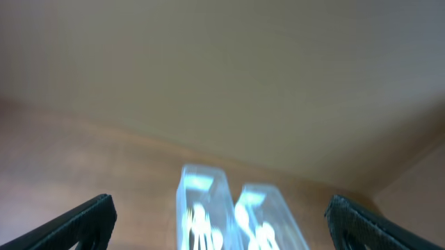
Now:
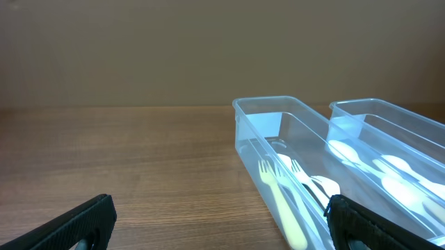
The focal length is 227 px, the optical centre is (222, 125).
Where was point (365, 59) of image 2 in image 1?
[292, 147]
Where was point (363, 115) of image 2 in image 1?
[264, 195]
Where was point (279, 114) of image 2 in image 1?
[212, 178]
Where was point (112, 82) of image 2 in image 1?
[105, 110]
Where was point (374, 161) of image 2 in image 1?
[255, 228]
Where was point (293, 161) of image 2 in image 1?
[206, 214]
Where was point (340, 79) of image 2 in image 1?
[272, 153]
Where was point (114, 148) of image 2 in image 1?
[94, 171]
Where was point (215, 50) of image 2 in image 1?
[188, 112]
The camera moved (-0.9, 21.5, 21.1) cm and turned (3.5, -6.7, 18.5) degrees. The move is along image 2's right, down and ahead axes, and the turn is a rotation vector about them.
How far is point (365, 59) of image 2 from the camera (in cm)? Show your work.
Same point in image 1: (292, 147)
Lens distortion: small
Without the rotation = (292, 147) rotated by (-3.5, 6.7, -18.5) degrees = (328, 133)
Parallax in y = 133 - 59 = 74 px
Pixels from centre = 133 - 125 = 8 px
Depth = (focal length * move down - pixels from centre * move ahead) / parallax = (227 * 21.5 - 8 * 21.1) / 74 = (4880.5 - 168.8) / 74 = 4711.7 / 74 = 63.7 cm
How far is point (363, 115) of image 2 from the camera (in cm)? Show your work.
Same point in image 1: (264, 195)
Lens distortion: small
Without the rotation = (264, 195) rotated by (-3.5, 6.7, -18.5) degrees = (317, 191)
Parallax in y = 191 - 115 = 76 px
Pixels from centre = 191 - 125 = 66 px
Depth = (focal length * move down - pixels from centre * move ahead) / parallax = (227 * 21.5 - 66 * 21.1) / 76 = (4880.5 - 1392.6) / 76 = 3487.9 / 76 = 45.9 cm
